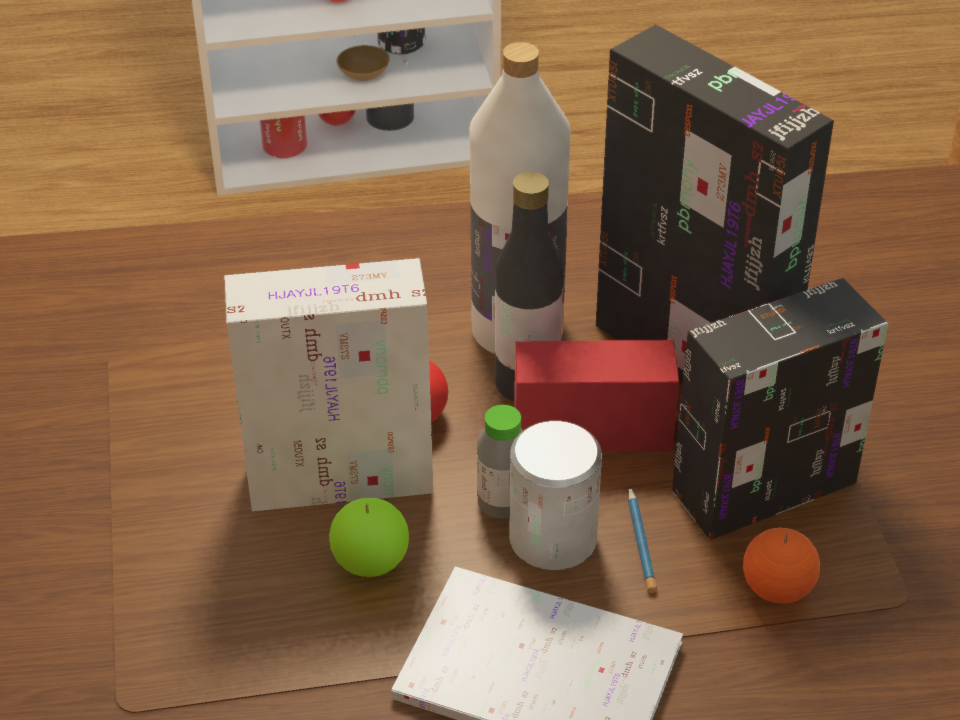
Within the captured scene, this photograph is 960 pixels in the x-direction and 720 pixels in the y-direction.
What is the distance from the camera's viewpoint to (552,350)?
5.178 feet

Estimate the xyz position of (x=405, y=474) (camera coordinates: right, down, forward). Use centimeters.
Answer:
(-6.4, 9.8, 155.0)

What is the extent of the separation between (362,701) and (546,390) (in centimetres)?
31.8

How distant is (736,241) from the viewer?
4.964 feet

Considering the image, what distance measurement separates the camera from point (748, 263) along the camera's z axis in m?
1.515

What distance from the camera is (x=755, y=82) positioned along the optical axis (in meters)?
1.479

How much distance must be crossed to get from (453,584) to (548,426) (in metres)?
0.152

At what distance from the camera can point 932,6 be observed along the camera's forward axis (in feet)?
12.041

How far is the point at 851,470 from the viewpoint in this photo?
156.0cm

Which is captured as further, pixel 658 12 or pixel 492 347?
pixel 658 12

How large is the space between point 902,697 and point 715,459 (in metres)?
0.237

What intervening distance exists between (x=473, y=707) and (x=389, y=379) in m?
0.274

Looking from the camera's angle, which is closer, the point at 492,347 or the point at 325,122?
the point at 492,347

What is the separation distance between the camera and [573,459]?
1448 millimetres

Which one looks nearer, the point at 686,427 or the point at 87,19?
the point at 686,427

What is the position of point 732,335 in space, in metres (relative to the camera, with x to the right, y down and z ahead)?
(0.202, -0.020, 1.438)

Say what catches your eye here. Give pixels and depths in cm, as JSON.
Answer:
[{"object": "can", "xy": [554, 495], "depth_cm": 143.9}, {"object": "book", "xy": [533, 657], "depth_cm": 142.6}]

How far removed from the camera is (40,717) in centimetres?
140.2
